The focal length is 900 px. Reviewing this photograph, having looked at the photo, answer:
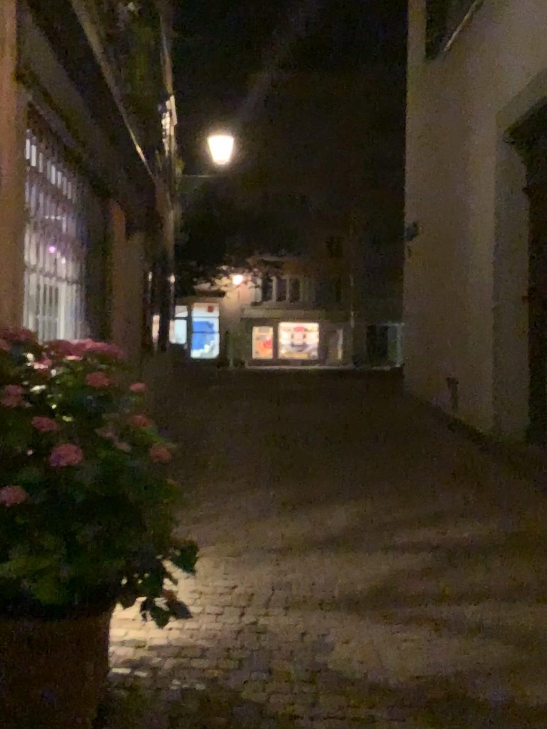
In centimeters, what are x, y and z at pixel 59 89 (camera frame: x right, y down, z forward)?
(-97, -125, 403)

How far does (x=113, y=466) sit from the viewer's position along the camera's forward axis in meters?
3.09

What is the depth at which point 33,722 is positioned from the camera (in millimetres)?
3022

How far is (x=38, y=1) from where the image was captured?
362cm

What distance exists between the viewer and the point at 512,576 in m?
4.73

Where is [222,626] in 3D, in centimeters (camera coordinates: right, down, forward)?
(-22, 115, 404)

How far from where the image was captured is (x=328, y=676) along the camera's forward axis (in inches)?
140

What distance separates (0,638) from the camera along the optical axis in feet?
9.61

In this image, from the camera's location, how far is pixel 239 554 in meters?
5.07

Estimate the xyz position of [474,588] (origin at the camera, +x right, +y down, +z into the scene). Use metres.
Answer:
(1.01, 1.12, 4.55)

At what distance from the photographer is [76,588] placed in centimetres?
286

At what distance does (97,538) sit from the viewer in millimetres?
2989
